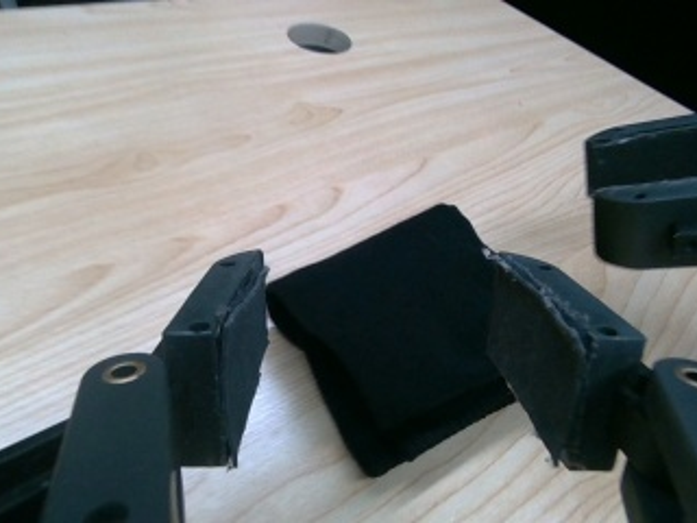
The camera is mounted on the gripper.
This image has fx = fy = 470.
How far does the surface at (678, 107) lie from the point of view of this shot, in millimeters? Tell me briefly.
From where the picture was taken, the surface at (678, 107) is about 402 mm away.
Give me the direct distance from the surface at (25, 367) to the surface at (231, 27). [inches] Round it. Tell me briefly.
As the crow flies, the surface at (25, 367) to the surface at (231, 27) is 11 in.
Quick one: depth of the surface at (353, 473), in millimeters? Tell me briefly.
From where the picture was taken, the surface at (353, 473) is about 155 mm away.
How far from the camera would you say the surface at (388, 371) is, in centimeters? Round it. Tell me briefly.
The distance between the lens and the surface at (388, 371) is 14 cm.
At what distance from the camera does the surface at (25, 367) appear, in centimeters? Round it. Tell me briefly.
The surface at (25, 367) appears at a camera distance of 16 cm.
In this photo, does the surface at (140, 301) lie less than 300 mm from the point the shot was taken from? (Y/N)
Y
